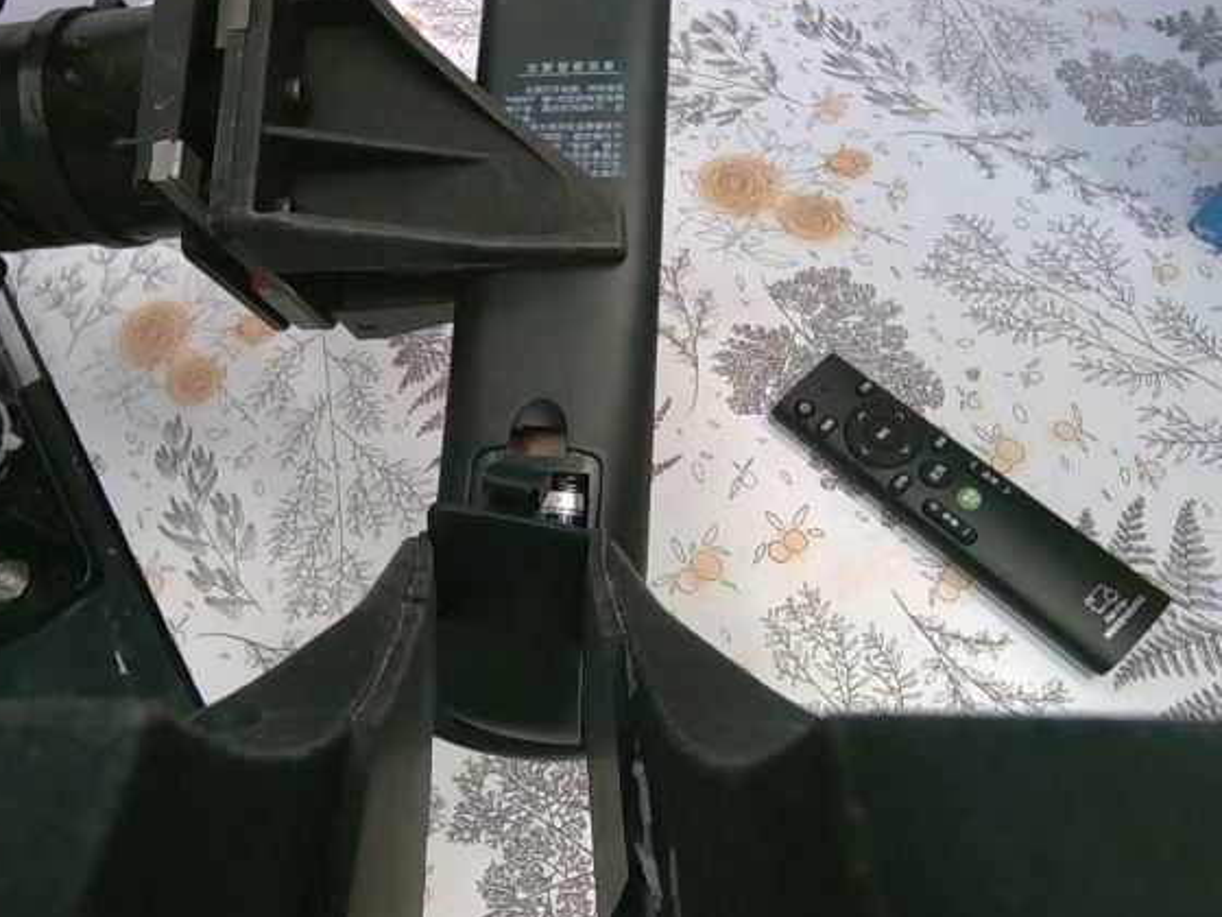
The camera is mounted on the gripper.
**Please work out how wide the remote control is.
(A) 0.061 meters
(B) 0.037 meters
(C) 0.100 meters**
B

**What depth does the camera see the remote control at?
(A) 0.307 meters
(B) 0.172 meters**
A

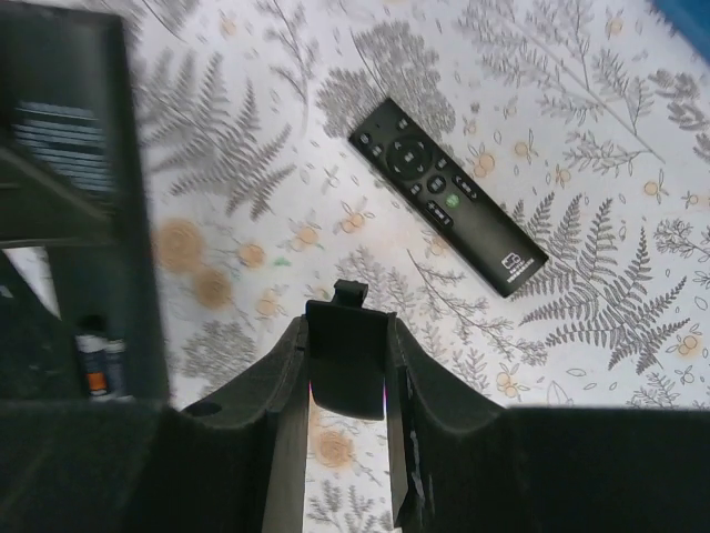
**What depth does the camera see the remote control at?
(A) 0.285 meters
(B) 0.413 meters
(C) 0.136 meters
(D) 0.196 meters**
A

